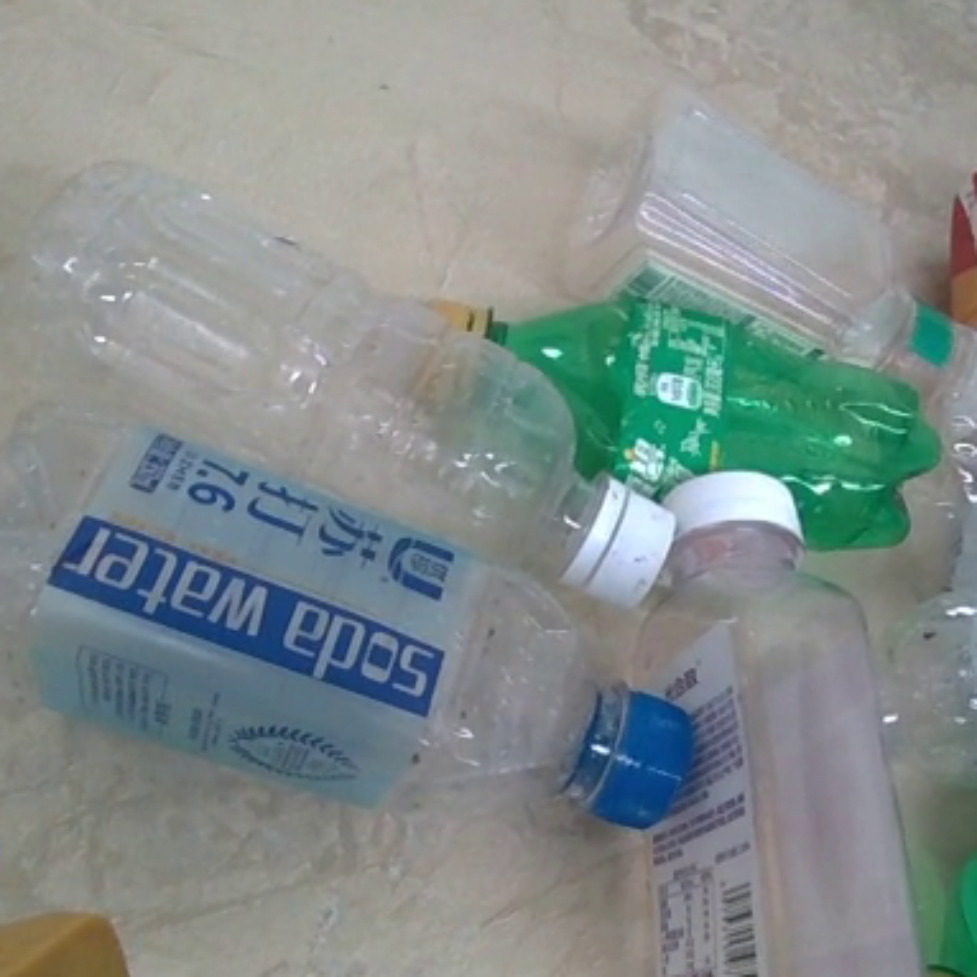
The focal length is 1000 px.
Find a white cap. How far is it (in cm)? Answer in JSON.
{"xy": [707, 501], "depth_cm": 26.6}
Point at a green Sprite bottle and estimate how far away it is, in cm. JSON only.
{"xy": [679, 394], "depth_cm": 29.2}
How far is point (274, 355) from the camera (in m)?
0.221
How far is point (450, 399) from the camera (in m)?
0.231
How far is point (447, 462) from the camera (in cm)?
23.1
